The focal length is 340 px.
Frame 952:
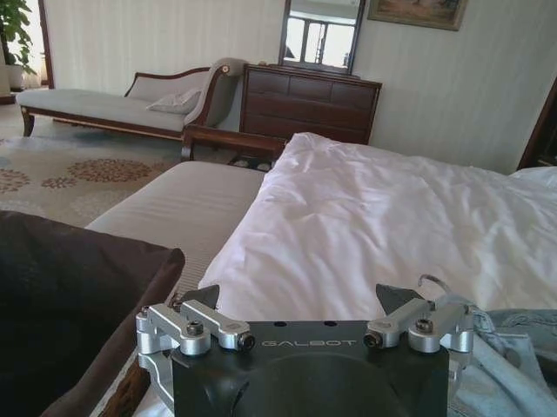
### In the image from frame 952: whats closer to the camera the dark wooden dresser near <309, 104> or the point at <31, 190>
point at <31, 190>

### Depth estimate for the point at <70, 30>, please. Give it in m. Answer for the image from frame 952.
3.32

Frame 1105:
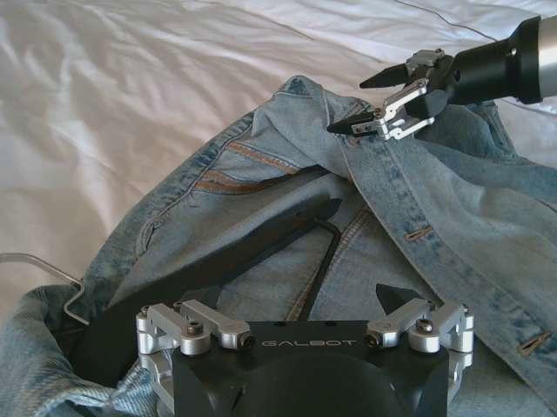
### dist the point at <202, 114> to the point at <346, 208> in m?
0.27

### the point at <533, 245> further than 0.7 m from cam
No

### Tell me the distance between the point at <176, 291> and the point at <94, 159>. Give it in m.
0.24

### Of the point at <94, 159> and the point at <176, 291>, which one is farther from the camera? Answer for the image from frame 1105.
point at <94, 159>

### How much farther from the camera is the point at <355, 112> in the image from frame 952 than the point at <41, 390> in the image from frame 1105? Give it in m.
2.75

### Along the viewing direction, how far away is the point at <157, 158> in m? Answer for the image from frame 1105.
0.43

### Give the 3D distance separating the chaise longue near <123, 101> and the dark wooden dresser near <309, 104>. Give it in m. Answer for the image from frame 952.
1.70

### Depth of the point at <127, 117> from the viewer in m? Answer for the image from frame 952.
2.84

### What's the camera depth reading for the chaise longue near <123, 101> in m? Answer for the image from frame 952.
3.13

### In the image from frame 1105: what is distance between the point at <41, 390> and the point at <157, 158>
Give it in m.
0.32

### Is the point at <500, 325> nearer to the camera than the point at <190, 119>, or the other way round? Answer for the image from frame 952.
point at <500, 325>

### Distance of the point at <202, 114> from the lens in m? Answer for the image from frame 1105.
0.50

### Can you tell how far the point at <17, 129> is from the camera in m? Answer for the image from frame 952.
3.19

